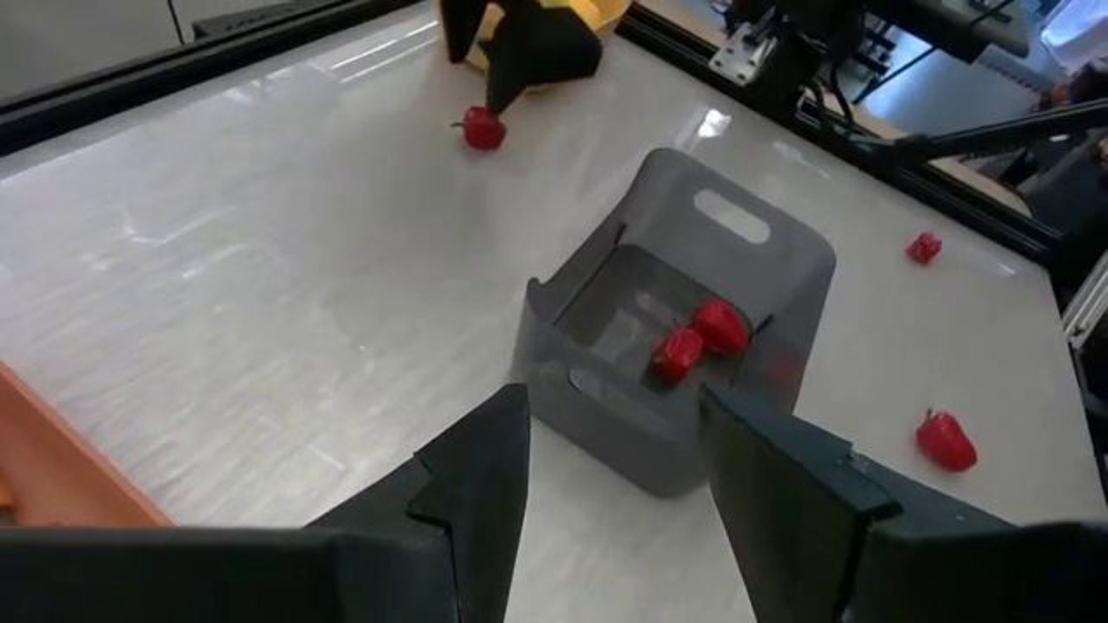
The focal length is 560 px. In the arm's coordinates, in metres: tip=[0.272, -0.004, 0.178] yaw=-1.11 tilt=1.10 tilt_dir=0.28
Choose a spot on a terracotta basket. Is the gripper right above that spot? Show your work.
Terracotta basket: at (71, 490)
Spot straight below the gripper: below the picture
Offset right in the picture ≈ -0.155 m
Offset up in the picture ≈ 0.037 m
Picture right, in the arm's axes = (cos(yaw), sin(yaw)) = (cos(-1.11), sin(-1.11)) = (0.445, -0.896)
Picture up, in the arm's axes = (-sin(yaw), cos(yaw)) = (0.896, 0.445)
Move = offset right × picture right + offset up × picture up = -0.155 × (0.445, -0.896) + 0.037 × (0.896, 0.445) = (-0.036, 0.155) m
Goal = tip + move = (0.272, -0.004) + (-0.036, 0.155) = (0.236, 0.151) m
Distance to move = √((-0.036)² + 0.155²) = 0.159 m
Lined up (within 0.02 m)? 0.159 ≥ 0.02, so no
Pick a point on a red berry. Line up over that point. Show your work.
Red berry: at (482, 128)
Spot straight below the gripper: below the picture
Offset right in the picture ≈ -0.021 m
Offset up in the picture ≈ 0.343 m
Picture right, in the arm's axes = (cos(yaw), sin(yaw)) = (cos(-1.11), sin(-1.11)) = (0.445, -0.896)
Picture up, in the arm's axes = (-sin(yaw), cos(yaw)) = (0.896, 0.445)
Move = offset right × picture right + offset up × picture up = -0.021 × (0.445, -0.896) + 0.343 × (0.896, 0.445) = (0.298, 0.171) m
Goal = tip + move = (0.272, -0.004) + (0.298, 0.171) = (0.570, 0.167) m
Distance to move = √(0.298² + 0.171²) = 0.344 m
Lined up before the move (within 0.02 m)? 0.344 ≥ 0.02, so no
